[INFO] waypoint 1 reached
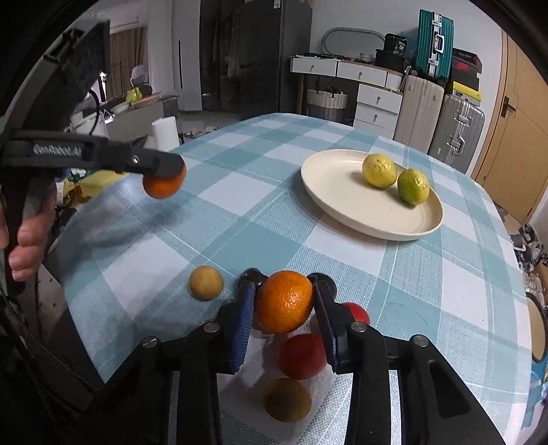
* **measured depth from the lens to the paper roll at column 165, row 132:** 0.47 m
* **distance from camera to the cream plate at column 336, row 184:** 0.27 m
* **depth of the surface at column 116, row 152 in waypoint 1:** 0.09 m
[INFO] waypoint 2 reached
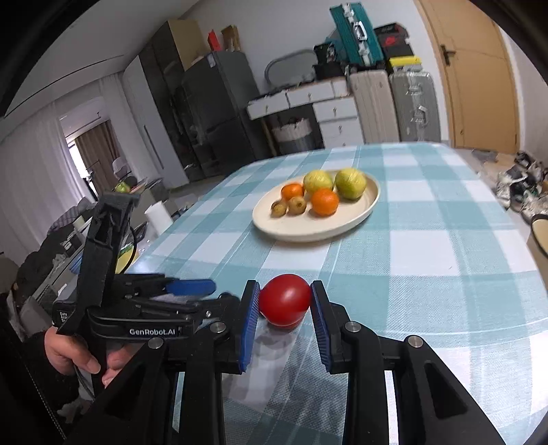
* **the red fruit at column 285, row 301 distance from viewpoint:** 0.11 m
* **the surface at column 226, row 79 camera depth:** 1.57 m
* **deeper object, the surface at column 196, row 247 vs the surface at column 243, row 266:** the surface at column 196, row 247
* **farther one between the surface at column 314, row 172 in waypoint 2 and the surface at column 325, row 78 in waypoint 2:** the surface at column 325, row 78 in waypoint 2
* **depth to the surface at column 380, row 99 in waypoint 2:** 1.21 m
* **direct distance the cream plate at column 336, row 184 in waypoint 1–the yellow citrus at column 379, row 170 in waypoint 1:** 0.06 m
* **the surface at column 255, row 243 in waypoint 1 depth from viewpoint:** 0.20 m
